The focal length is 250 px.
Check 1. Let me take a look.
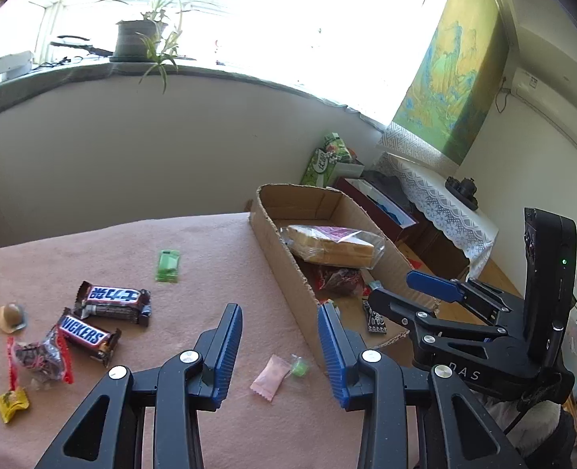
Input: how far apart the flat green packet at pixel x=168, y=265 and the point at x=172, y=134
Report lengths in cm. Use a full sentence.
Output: The 3D distance between the flat green packet at pixel x=168, y=265 and the point at x=172, y=134 comes to 47.5 cm.
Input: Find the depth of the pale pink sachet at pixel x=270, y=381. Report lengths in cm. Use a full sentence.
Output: Measured from the camera, the pale pink sachet at pixel x=270, y=381 is 19.2 cm away.
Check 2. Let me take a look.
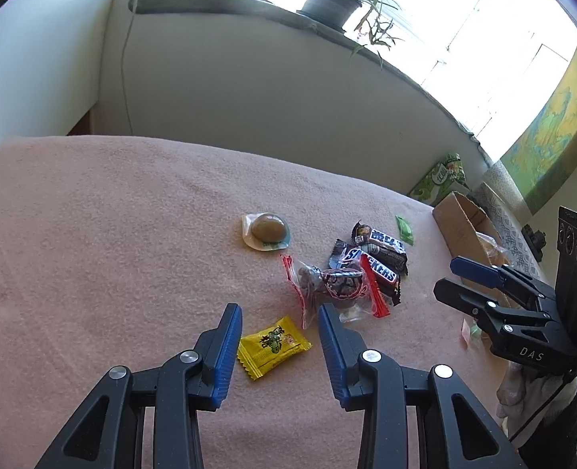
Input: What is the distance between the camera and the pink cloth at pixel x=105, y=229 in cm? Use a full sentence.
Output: The z-distance from the camera to the pink cloth at pixel x=105, y=229 is 14.3 cm.
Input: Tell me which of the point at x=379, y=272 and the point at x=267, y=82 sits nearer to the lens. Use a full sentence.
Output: When the point at x=379, y=272 and the point at x=267, y=82 are compared by distance to the camera, the closer is the point at x=379, y=272.
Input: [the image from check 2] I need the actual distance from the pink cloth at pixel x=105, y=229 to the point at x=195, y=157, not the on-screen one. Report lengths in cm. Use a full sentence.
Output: The distance of the pink cloth at pixel x=105, y=229 from the point at x=195, y=157 is about 11.9 cm.
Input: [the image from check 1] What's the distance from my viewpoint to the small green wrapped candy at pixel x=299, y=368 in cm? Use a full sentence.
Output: The depth of the small green wrapped candy at pixel x=299, y=368 is 20.5 cm.
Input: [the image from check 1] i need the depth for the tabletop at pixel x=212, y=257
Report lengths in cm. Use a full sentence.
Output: The depth at the tabletop at pixel x=212, y=257 is 29.1 cm.
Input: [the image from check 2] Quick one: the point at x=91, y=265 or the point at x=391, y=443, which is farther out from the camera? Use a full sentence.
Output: Ranking the point at x=391, y=443 and the point at x=91, y=265 by depth, the farther comes out as the point at x=91, y=265.
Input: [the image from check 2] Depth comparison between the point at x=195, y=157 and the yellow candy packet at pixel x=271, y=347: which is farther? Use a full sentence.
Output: Of the point at x=195, y=157 and the yellow candy packet at pixel x=271, y=347, the more distant from the viewpoint is the point at x=195, y=157.
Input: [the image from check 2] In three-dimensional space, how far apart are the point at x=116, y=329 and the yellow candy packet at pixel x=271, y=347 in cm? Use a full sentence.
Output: From the point at x=116, y=329 to the yellow candy packet at pixel x=271, y=347 it is 9.7 cm.
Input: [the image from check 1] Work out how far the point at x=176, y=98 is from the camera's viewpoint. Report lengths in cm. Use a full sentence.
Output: Along the camera's viewing axis, the point at x=176, y=98 is 51.1 cm out.
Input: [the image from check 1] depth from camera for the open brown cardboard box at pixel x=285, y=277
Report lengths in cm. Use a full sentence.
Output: The camera is separated from the open brown cardboard box at pixel x=285, y=277 by 26.9 cm.
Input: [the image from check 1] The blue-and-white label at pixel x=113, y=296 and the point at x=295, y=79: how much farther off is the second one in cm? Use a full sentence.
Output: From the camera, the point at x=295, y=79 is more distant than the blue-and-white label at pixel x=113, y=296 by 124.1 cm.
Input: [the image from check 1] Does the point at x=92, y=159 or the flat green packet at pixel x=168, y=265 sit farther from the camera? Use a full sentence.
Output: Of the two, the point at x=92, y=159 and the flat green packet at pixel x=168, y=265, the farther is the point at x=92, y=159.
